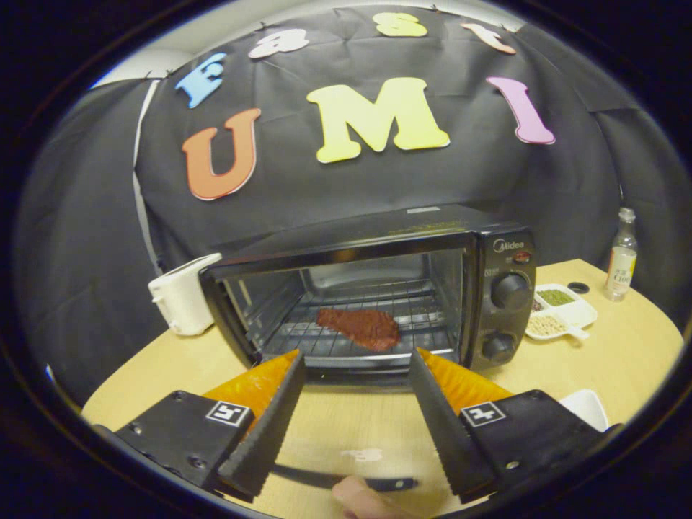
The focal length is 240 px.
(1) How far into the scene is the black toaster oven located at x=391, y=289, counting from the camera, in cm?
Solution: 41.9 cm.
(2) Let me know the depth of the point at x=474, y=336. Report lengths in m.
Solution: 0.190 m.
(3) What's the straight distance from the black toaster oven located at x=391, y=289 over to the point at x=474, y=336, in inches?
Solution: 9.2 in.
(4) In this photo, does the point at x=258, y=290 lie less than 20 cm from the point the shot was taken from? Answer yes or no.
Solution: No.
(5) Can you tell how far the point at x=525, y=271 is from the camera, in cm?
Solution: 15.6 cm.
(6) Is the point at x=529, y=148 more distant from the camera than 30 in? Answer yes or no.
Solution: No.
